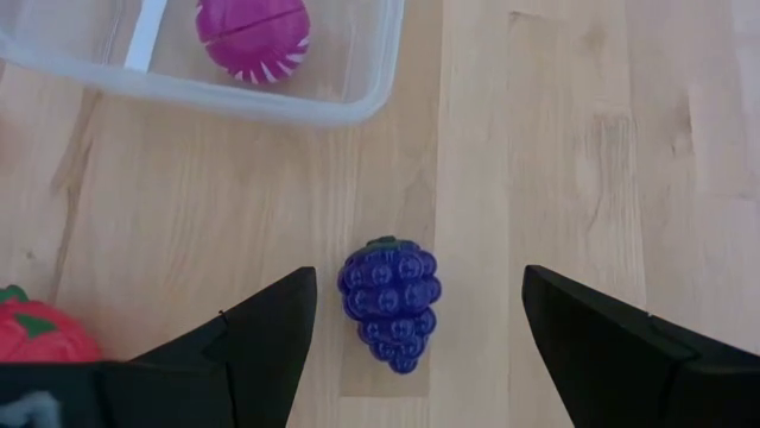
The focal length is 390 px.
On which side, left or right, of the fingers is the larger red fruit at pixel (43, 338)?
Pretty sure it's left.
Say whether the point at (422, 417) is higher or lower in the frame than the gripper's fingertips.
The point at (422, 417) is lower in the frame.
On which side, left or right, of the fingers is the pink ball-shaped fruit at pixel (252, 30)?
Pretty sure it's left.
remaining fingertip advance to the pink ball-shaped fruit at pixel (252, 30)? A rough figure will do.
10 cm along the approach axis.
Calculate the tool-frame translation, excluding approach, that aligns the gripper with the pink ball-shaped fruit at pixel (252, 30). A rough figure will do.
The gripper should go 7 cm to the left and 7 cm up.
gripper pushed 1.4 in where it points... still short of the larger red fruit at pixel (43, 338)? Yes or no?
no
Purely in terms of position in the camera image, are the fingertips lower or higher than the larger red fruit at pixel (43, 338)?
In the camera image, the fingertips appear higher than the larger red fruit at pixel (43, 338).
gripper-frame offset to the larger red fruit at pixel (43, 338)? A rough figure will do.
Using the gripper's own axes, the move from the fingertips to the larger red fruit at pixel (43, 338) is 14 cm to the left, 4 cm down and 3 cm forward.
